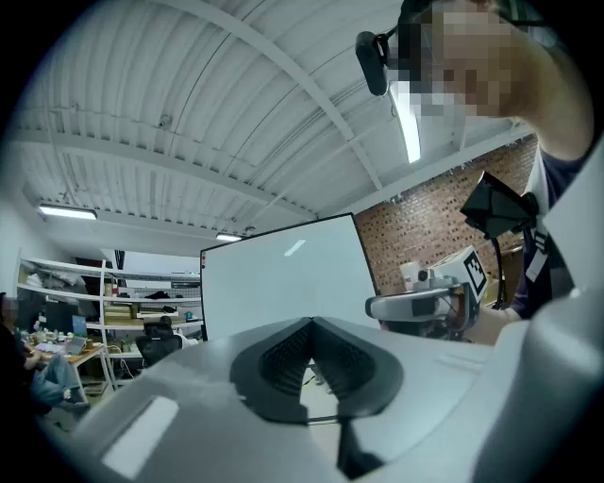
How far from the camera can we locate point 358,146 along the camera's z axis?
1.418m

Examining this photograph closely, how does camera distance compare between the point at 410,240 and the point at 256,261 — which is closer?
the point at 256,261

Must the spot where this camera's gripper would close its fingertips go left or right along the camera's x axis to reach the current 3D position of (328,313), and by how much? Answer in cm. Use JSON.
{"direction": "right", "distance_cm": 12.2}

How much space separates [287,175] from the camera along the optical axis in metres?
1.891

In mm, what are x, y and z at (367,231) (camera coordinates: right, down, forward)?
(1073, -229, 2340)

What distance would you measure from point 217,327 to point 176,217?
2354 mm

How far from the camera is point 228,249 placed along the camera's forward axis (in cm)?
92.7

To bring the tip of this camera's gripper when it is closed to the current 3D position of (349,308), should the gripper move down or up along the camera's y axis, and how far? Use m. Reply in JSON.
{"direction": "down", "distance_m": 0.301}

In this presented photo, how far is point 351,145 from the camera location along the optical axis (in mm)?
1398

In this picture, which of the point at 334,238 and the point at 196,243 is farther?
the point at 196,243

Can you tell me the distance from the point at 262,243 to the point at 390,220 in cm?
208.5

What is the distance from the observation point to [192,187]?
159.8 centimetres

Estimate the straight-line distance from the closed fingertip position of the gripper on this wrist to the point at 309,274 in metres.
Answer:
0.717

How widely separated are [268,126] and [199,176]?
949mm

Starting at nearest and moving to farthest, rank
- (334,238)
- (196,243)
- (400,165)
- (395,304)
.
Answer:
(395,304), (334,238), (400,165), (196,243)

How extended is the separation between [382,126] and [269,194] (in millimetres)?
1828

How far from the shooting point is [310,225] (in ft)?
2.944

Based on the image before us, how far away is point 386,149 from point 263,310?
7.795 ft

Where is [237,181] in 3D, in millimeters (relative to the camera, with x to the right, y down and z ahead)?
(-920, -859, 1734)

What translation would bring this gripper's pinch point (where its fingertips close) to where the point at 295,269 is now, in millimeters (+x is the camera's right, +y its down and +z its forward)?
(-64, 92, 724)

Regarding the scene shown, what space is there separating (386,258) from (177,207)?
3.450 metres

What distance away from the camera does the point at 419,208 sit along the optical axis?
182.3cm

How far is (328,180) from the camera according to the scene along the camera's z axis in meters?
2.151

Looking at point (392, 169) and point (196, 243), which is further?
point (196, 243)

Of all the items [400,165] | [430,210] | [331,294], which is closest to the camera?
[331,294]

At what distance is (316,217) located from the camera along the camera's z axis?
120.29 inches

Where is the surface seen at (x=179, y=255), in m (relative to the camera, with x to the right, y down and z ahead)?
(-2.820, 0.233, 2.600)
